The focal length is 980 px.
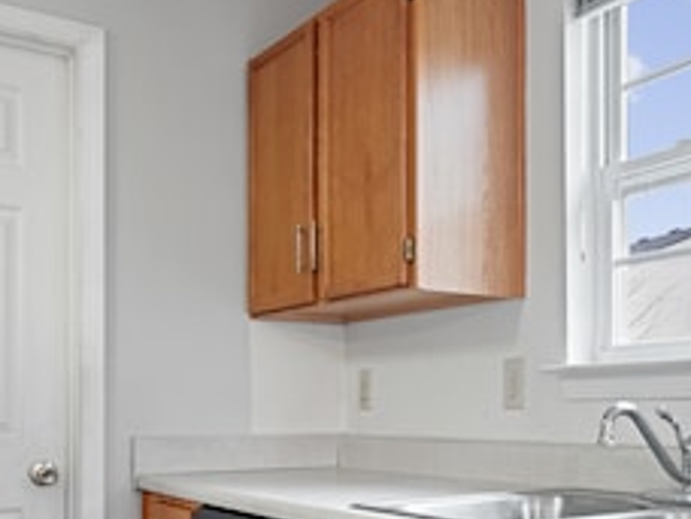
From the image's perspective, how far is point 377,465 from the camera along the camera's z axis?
2.90 metres

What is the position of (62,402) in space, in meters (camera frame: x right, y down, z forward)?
(-0.76, 0.40, 2.86)

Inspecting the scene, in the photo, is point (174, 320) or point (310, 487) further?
point (174, 320)

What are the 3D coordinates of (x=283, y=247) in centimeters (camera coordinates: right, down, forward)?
(-16, -3, 290)

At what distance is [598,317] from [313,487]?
79 centimetres

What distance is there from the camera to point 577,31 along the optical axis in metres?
2.35

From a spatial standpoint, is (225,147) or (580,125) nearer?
(580,125)

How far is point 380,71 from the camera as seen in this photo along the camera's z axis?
2.46 metres

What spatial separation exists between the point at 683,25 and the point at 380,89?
73 cm

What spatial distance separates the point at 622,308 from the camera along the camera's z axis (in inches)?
87.7

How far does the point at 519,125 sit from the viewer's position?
2464 mm

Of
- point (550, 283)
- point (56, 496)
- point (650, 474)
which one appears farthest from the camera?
point (56, 496)

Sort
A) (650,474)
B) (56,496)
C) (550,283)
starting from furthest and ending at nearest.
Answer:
(56,496)
(550,283)
(650,474)

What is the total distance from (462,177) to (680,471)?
0.91m

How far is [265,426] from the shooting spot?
120 inches

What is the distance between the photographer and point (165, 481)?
269 centimetres

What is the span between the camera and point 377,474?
8.93ft

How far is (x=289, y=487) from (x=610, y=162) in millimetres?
1090

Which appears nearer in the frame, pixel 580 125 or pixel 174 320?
pixel 580 125

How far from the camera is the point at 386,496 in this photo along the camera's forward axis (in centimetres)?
207

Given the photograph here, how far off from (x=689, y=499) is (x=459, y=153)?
1018 millimetres

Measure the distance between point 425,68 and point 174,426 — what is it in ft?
4.22

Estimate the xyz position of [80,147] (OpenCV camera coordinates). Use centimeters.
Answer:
(-70, -29, 292)
